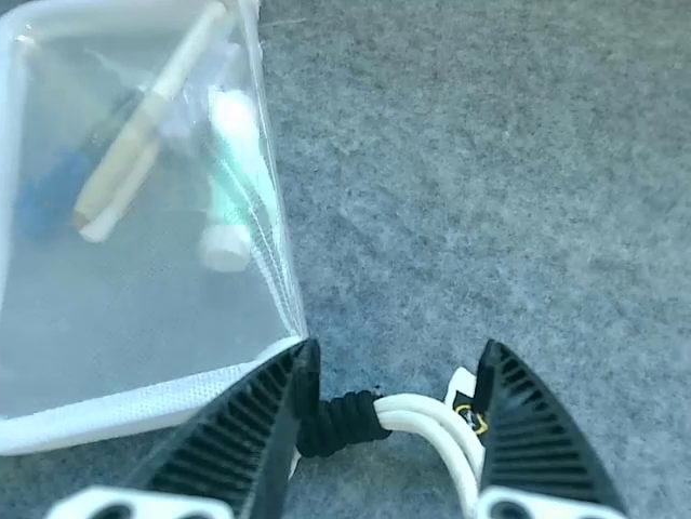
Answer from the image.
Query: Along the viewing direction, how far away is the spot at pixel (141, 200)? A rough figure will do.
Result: Roughly 8 in
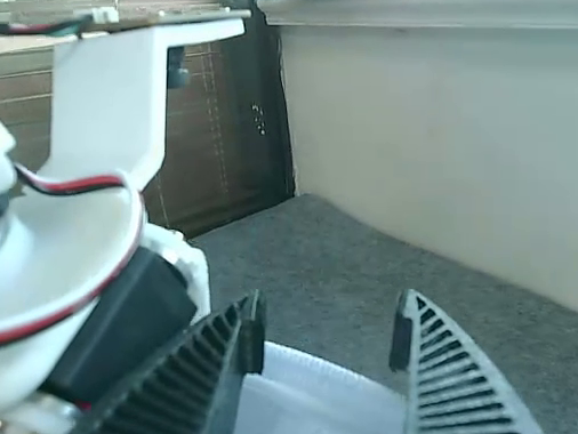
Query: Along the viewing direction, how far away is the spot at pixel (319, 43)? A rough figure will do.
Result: Roughly 24 in
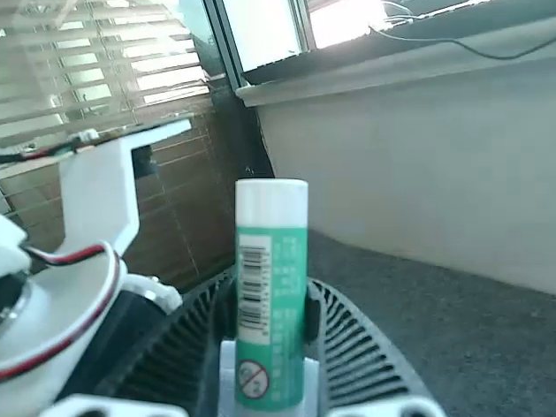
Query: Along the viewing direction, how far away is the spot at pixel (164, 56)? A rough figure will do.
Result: Roughly 25 in
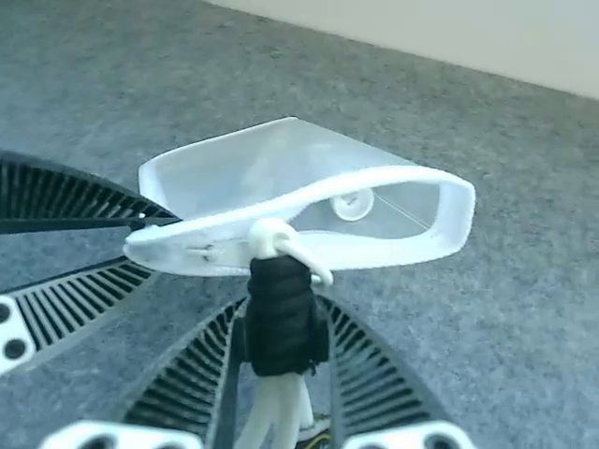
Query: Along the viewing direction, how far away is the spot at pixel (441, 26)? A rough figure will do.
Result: Roughly 21 in
